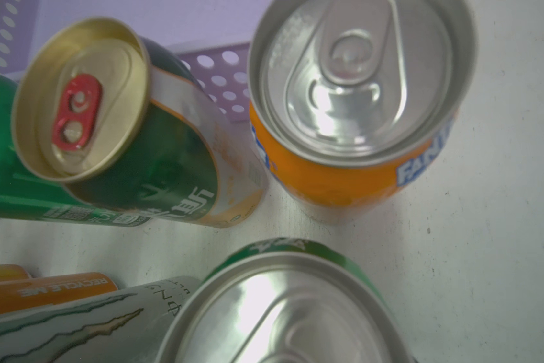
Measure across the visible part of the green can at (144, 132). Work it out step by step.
Actual span ≈ 5.5 cm
Endpoints: (100, 207), (184, 66)
Span in pixels = √((184 − 100)² + (207 − 66)²) = 164 px
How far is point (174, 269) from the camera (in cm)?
17.9
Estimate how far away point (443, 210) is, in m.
0.149
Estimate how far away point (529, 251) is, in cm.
13.7
